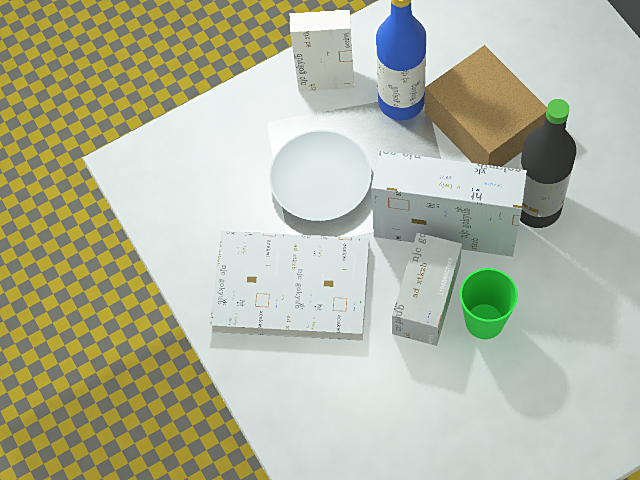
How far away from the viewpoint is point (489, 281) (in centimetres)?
190.2

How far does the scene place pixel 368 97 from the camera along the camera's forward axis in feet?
6.986

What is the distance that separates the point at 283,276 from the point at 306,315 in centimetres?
7.3

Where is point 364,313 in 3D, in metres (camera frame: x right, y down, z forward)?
(0.067, 0.111, 1.971)

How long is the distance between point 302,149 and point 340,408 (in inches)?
16.98

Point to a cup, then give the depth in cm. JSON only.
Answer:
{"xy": [487, 301], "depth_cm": 195.4}

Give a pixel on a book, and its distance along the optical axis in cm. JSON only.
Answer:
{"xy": [290, 285], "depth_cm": 196.6}

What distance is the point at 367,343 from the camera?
195.2cm

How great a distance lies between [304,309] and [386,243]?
0.574 feet

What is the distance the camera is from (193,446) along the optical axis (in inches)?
103.53

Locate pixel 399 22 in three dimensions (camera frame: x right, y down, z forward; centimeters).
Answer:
(11.6, -31.7, 189.3)

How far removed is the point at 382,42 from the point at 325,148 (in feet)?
0.732

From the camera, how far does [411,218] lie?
193.7cm

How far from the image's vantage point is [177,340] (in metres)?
2.727

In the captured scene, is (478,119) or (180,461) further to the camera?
(180,461)

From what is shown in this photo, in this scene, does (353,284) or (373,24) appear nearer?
(353,284)

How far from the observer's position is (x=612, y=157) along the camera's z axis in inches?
81.00

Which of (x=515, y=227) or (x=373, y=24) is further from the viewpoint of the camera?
(x=373, y=24)

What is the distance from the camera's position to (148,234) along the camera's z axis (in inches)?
80.66
